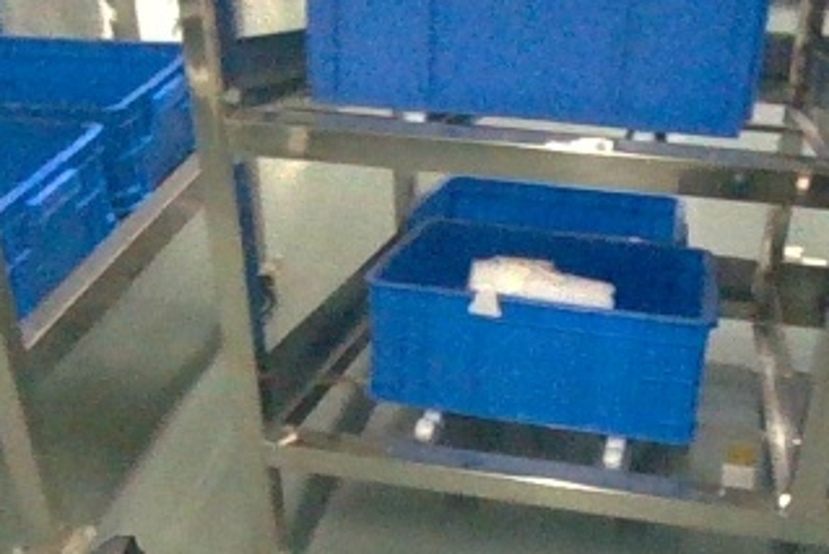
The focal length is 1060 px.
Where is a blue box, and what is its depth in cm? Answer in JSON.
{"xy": [557, 365], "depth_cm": 127.5}
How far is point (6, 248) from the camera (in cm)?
122.9
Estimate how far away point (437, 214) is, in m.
1.725
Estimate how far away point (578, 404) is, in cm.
129.0
